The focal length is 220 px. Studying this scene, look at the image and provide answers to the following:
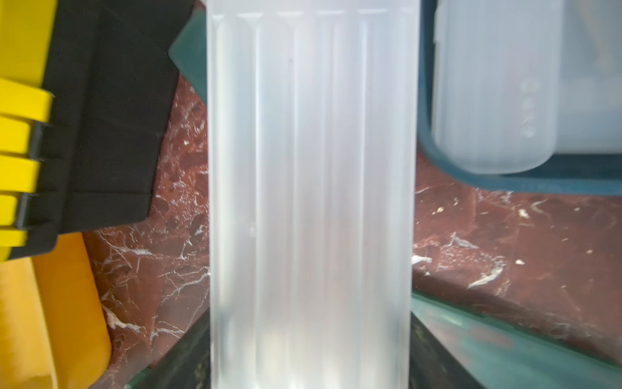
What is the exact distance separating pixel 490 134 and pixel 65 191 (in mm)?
379

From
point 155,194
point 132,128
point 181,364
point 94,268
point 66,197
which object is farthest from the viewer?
point 94,268

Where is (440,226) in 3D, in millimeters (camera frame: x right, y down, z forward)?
(132, 32, 212)

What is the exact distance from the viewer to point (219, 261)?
8.9 cm

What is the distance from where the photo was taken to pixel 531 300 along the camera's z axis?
0.19 m

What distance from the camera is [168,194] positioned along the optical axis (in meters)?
0.30

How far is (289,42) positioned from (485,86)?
0.19m

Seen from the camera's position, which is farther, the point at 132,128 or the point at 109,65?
the point at 132,128

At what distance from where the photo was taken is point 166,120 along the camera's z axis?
298 mm

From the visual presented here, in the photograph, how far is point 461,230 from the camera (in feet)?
0.68

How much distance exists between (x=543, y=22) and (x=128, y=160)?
42.0cm

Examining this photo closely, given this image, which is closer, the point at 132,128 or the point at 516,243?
the point at 516,243

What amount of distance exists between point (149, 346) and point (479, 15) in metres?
0.52

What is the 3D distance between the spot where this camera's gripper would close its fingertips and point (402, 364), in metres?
0.04

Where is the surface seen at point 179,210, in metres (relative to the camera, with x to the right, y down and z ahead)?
(-0.171, 0.024, 0.298)

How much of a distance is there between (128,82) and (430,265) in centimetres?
36.5

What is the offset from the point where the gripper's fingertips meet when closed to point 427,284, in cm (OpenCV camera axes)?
(11.9, 3.4, 11.9)

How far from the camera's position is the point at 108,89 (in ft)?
0.74

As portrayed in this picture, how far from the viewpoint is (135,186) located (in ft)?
0.92

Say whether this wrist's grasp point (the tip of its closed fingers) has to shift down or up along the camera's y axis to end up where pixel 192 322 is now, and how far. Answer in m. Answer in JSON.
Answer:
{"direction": "down", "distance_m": 0.110}

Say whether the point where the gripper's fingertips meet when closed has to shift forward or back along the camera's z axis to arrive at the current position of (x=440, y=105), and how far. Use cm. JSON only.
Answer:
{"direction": "forward", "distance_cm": 9.4}

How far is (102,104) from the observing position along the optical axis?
0.22 meters

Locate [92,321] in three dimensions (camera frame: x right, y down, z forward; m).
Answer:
(-0.302, 0.172, 0.309)

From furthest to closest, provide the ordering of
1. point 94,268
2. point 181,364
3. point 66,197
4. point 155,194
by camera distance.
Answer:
point 94,268
point 155,194
point 66,197
point 181,364

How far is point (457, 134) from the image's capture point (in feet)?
0.61

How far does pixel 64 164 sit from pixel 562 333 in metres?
0.46

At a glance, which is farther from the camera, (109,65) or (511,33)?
(109,65)
